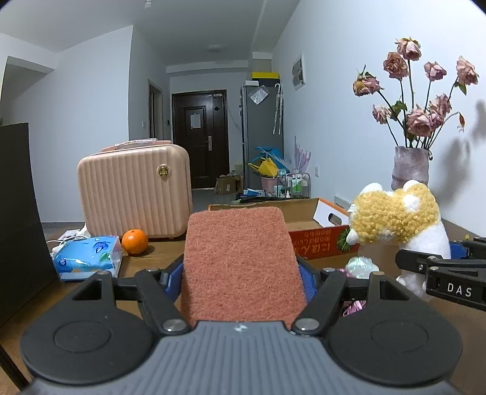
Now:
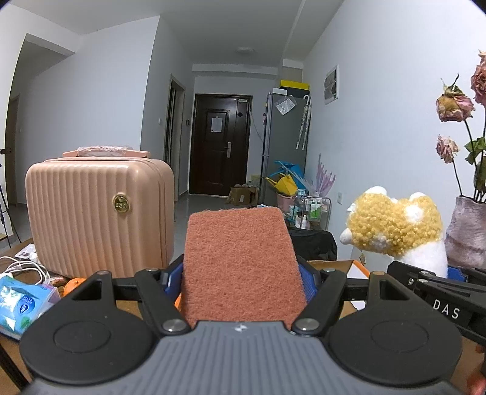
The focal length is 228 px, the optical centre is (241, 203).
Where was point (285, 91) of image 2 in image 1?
[257, 82]
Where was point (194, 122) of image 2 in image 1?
[173, 121]
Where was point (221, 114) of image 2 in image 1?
[199, 110]
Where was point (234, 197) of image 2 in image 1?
[220, 187]
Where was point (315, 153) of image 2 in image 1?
[291, 135]
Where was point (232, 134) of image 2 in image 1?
[211, 128]
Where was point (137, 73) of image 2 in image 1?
[118, 81]
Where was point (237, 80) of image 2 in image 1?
[210, 76]
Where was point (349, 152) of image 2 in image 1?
[320, 130]
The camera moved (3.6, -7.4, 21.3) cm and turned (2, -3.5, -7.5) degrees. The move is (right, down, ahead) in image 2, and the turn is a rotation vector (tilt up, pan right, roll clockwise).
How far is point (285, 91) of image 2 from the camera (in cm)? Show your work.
Same point in image 1: (257, 82)
Lens distortion: too large to triangulate
Depth ~ 260.4 cm
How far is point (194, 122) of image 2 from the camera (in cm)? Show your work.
Same point in image 1: (173, 121)
Lens distortion: too large to triangulate
Depth ~ 434.9 cm
